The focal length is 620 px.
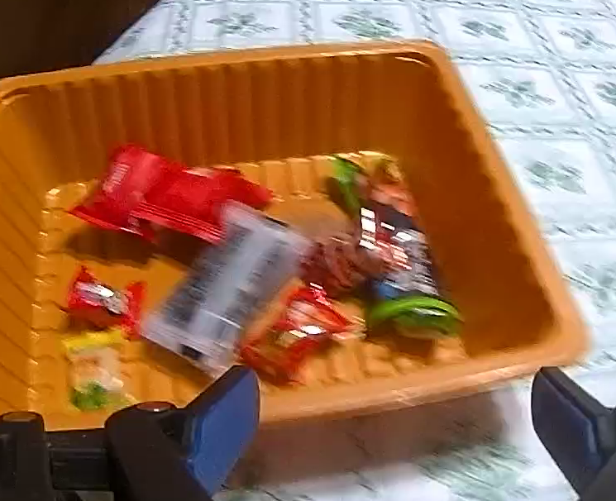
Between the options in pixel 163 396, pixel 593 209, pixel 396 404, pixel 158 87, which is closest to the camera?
pixel 396 404

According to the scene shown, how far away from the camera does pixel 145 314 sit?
30.1cm

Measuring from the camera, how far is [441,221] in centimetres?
32.7

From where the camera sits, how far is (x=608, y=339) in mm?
301

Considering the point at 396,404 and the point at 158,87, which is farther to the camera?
the point at 158,87

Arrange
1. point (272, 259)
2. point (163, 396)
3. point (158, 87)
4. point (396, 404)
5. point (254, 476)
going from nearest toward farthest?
point (396, 404) < point (254, 476) < point (163, 396) < point (272, 259) < point (158, 87)

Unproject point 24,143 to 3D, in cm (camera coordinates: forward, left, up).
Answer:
(32.4, 16.4, 5.9)

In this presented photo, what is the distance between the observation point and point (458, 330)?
29.6cm

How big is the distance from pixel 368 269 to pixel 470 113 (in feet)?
0.325

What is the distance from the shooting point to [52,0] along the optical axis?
186.0 centimetres

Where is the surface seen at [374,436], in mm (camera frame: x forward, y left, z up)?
(270, -29, -84)

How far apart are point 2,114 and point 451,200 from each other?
0.825 feet

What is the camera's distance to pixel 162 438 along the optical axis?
0.091m

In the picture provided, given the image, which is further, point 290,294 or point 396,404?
point 290,294

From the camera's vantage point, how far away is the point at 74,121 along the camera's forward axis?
1.083 ft

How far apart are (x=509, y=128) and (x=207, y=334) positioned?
0.252m

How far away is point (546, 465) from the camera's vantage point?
259mm

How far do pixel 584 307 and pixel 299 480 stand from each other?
0.180 meters

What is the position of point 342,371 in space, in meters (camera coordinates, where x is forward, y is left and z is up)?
(0.290, -0.016, -0.058)

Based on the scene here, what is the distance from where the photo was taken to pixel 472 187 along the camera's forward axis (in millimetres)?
299

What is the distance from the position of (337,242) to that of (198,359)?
0.092 metres

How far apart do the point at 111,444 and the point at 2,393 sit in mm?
195

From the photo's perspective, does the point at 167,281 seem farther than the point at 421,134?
No
